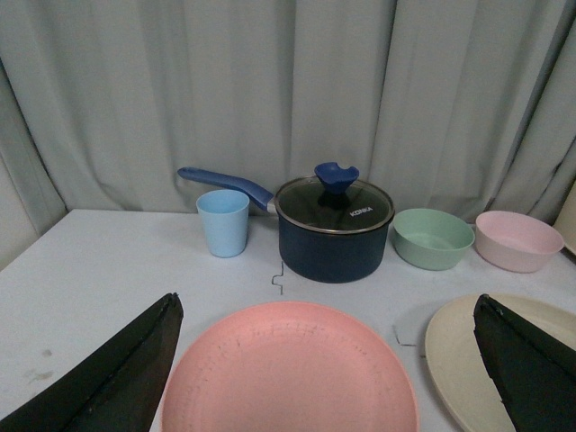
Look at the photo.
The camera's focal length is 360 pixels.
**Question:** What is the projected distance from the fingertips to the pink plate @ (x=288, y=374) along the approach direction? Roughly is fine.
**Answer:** Something like 17 centimeters.

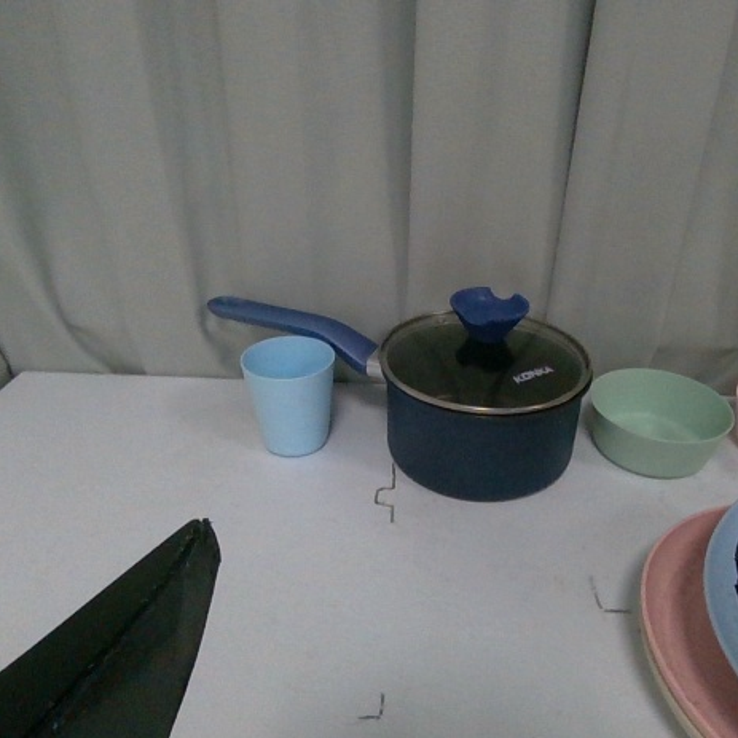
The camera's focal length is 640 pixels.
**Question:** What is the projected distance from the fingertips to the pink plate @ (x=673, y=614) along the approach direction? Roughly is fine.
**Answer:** Something like 19 centimeters.

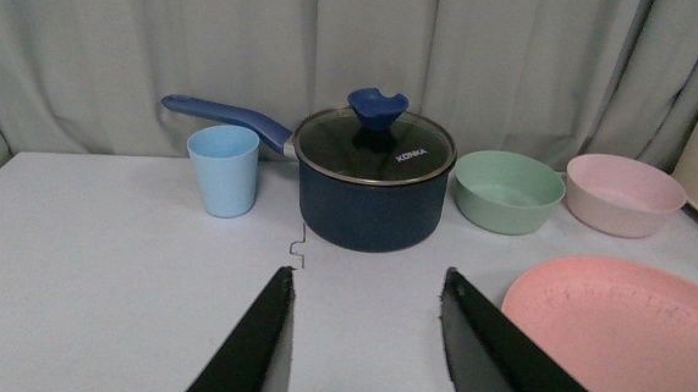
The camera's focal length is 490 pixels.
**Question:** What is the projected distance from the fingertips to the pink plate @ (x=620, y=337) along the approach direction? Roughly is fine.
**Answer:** Something like 20 centimeters.

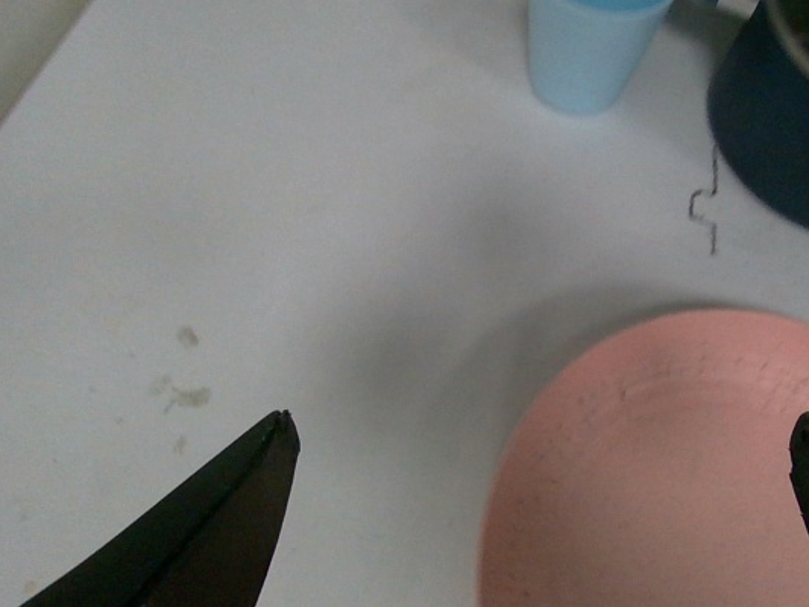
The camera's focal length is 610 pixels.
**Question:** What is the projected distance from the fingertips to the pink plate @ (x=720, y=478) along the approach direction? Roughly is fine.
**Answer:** Something like 12 centimeters.

